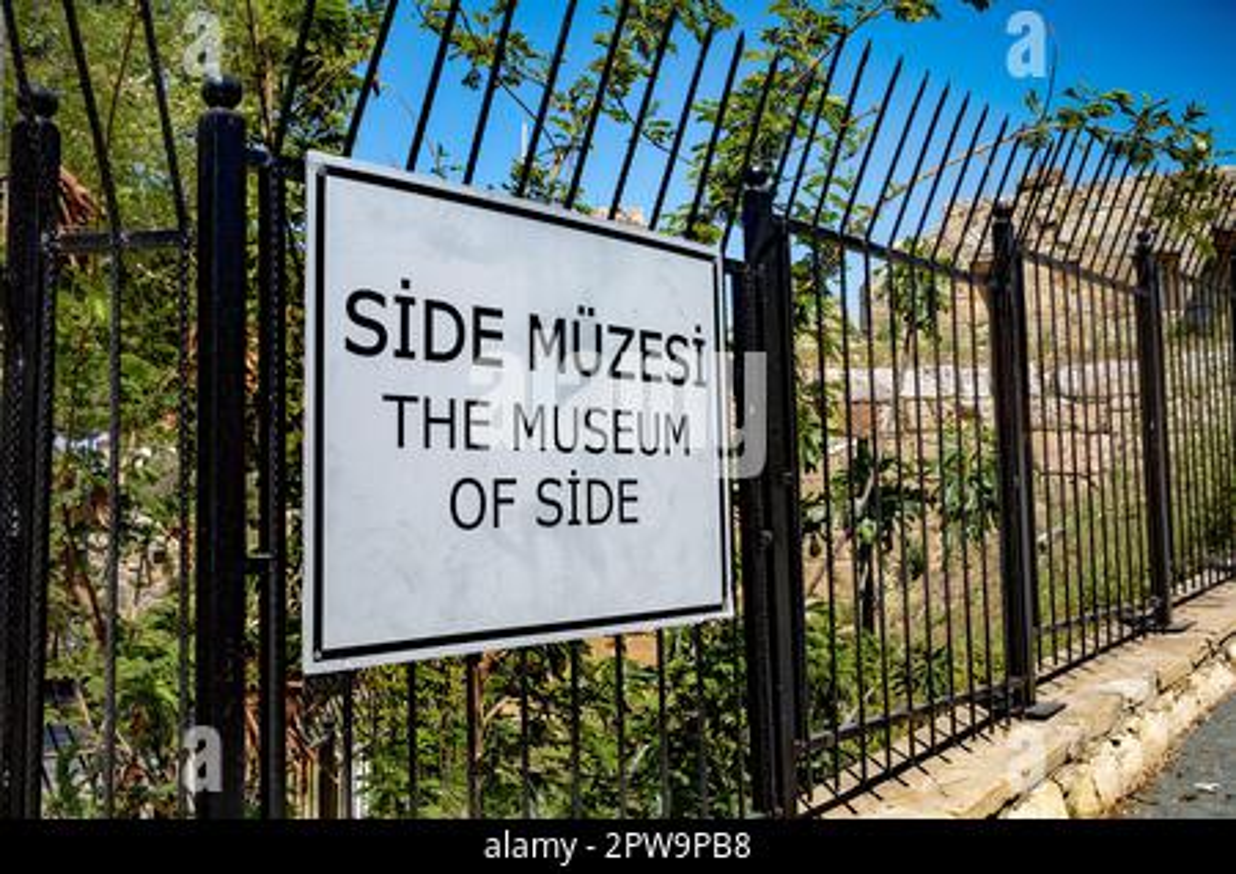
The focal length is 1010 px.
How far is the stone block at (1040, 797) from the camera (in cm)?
304.9
